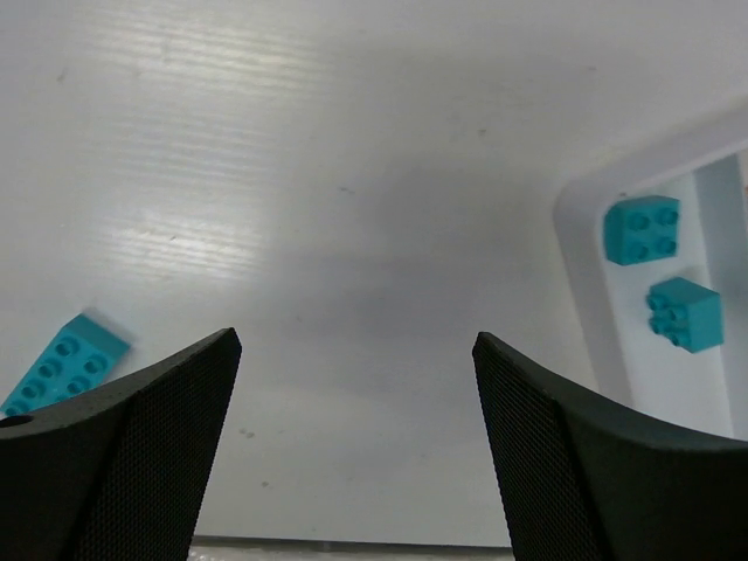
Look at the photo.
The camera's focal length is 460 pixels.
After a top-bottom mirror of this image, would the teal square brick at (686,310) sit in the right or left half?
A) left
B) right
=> B)
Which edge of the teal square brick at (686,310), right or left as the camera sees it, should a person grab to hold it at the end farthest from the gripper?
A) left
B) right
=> B)
